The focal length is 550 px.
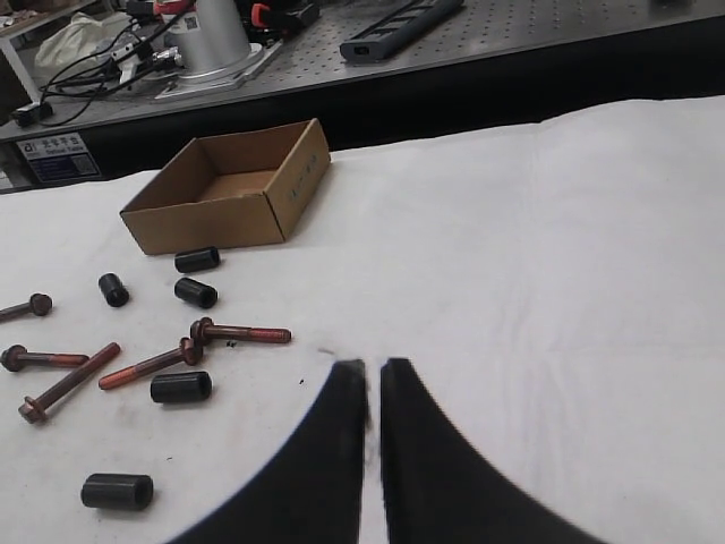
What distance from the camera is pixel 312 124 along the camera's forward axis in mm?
563

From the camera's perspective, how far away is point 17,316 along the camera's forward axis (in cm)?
50.0

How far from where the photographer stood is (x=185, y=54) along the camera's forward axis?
0.756m

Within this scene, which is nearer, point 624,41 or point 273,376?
point 273,376

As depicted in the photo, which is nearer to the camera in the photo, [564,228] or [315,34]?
[564,228]

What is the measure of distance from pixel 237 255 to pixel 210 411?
176 millimetres

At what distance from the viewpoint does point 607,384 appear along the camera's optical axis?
30.1cm

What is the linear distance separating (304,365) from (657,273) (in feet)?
0.774

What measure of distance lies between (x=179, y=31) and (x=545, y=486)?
0.694 meters

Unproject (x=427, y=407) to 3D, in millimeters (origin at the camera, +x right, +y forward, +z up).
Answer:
(10, 86, -25)

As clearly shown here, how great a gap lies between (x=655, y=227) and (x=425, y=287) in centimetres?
16.7

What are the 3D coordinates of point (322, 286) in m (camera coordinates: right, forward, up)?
(-0.034, 0.432, -0.030)

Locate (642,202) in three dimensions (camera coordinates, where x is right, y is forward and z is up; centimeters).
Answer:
(20.9, 42.2, 3.4)

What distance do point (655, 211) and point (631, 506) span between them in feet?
0.770

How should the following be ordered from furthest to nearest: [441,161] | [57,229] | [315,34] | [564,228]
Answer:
[315,34]
[57,229]
[441,161]
[564,228]

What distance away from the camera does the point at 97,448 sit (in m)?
0.350

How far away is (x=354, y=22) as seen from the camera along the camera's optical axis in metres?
0.860

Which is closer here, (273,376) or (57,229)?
(273,376)

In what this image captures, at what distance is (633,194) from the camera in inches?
17.03

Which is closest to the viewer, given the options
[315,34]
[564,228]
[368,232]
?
[564,228]

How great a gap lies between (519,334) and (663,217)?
0.152m

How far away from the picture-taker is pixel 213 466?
0.319m

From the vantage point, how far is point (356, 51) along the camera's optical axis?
0.666 meters
